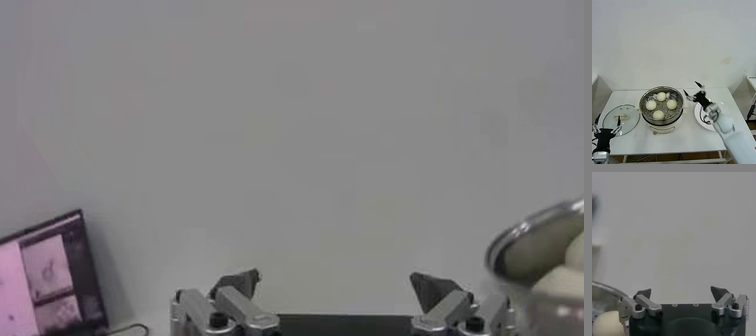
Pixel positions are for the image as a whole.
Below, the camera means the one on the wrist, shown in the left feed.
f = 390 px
Check if pixel (x=356, y=176) is closer to camera than pixel (x=11, y=192). Answer yes or no.
Yes.
From the camera, how far is pixel (x=510, y=163), in centimeters? Round it.
The camera is 64 centimetres from pixel (x=510, y=163).
Using depth, how far is pixel (x=510, y=163) from pixel (x=382, y=262), in centimeters? Round it.
Estimated: 28 centimetres.
Which one's nearer, pixel (x=40, y=48) or pixel (x=239, y=257)?
Pixel (x=239, y=257), by the look of it.
Depth estimate for pixel (x=215, y=46), please. Use centimeters. Round it.
It's about 80 centimetres away.
how far away is pixel (x=382, y=262) from the camera in this shot
Use centimeters. Round it.
Close to 71 centimetres.
